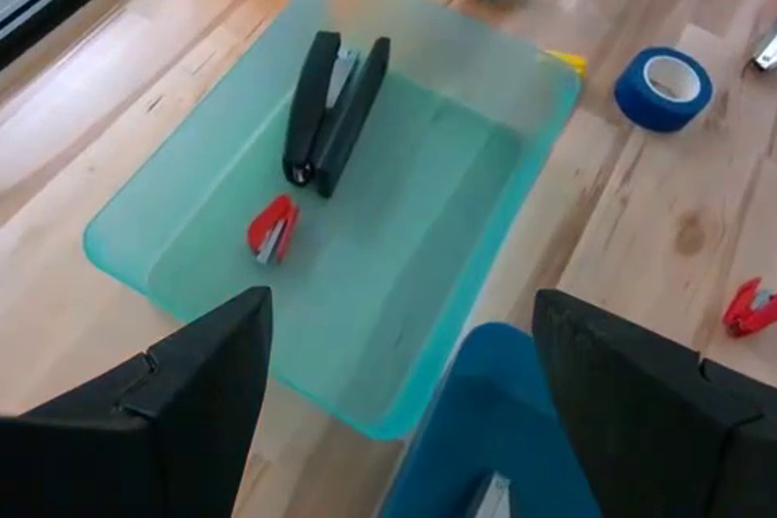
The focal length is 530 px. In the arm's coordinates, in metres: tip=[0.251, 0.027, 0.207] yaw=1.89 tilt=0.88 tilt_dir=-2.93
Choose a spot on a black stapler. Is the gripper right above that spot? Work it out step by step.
Black stapler: at (339, 86)
Where the gripper would land: (330, 455)
Gap right in the picture ≈ -0.004 m
Gap up in the picture ≈ 0.230 m
Picture right, in the arm's axes = (cos(yaw), sin(yaw)) = (cos(1.89), sin(1.89)) = (-0.314, 0.949)
Picture up, in the arm's axes = (-sin(yaw), cos(yaw)) = (-0.949, -0.314)
Move = gap right × picture right + gap up × picture up = -0.004 × (-0.314, 0.949) + 0.230 × (-0.949, -0.314) = (-0.217, -0.076) m
Goal = tip + move = (0.251, 0.027) + (-0.217, -0.076) = (0.034, -0.049) m
Distance to move = √((-0.217)² + (-0.076)²) = 0.230 m
Lined up (within 0.02 m)? 0.230 ≥ 0.02, so no
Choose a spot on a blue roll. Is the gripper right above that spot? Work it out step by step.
Blue roll: at (662, 89)
Where the gripper would land: (330, 455)
Gap right in the picture ≈ 0.238 m
Gap up in the picture ≈ 0.248 m
Picture right, in the arm's axes = (cos(yaw), sin(yaw)) = (cos(1.89), sin(1.89)) = (-0.314, 0.949)
Picture up, in the arm's axes = (-sin(yaw), cos(yaw)) = (-0.949, -0.314)
Move = gap right × picture right + gap up × picture up = 0.238 × (-0.314, 0.949) + 0.248 × (-0.949, -0.314) = (-0.310, 0.148) m
Goal = tip + move = (0.251, 0.027) + (-0.310, 0.148) = (-0.059, 0.175) m
Distance to move = √((-0.310)² + 0.148²) = 0.344 m
Lined up (within 0.02 m)? 0.344 ≥ 0.02, so no
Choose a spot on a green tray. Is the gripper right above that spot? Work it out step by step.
Green tray: at (377, 277)
Where the gripper would land: (330, 455)
Gap right in the picture ≈ 0.026 m
Gap up in the picture ≈ 0.104 m
Picture right, in the arm's axes = (cos(yaw), sin(yaw)) = (cos(1.89), sin(1.89)) = (-0.314, 0.949)
Picture up, in the arm's axes = (-sin(yaw), cos(yaw)) = (-0.949, -0.314)
Move = gap right × picture right + gap up × picture up = 0.026 × (-0.314, 0.949) + 0.104 × (-0.949, -0.314) = (-0.107, -0.008) m
Goal = tip + move = (0.251, 0.027) + (-0.107, -0.008) = (0.144, 0.019) m
Distance to move = √((-0.107)² + (-0.008)²) = 0.107 m
Lined up (within 0.02 m)? 0.107 ≥ 0.02, so no
